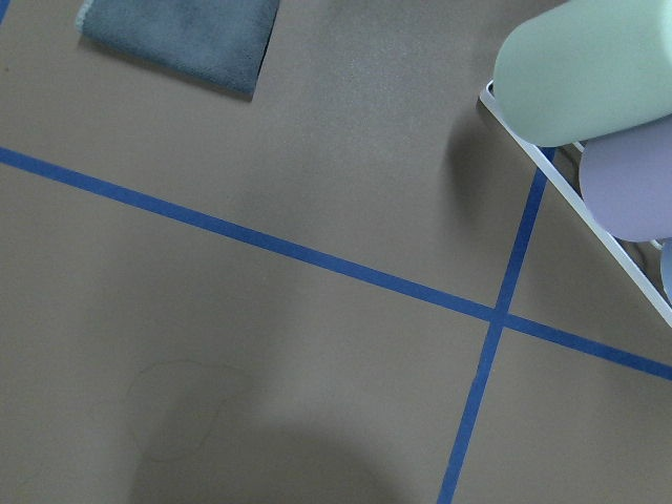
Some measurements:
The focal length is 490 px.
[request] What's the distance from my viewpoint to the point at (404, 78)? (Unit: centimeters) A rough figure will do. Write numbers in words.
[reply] thirty-five centimetres
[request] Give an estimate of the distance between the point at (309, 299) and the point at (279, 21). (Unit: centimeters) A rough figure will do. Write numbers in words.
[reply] twenty centimetres
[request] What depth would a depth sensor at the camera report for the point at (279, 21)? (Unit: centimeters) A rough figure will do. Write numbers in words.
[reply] thirty-five centimetres
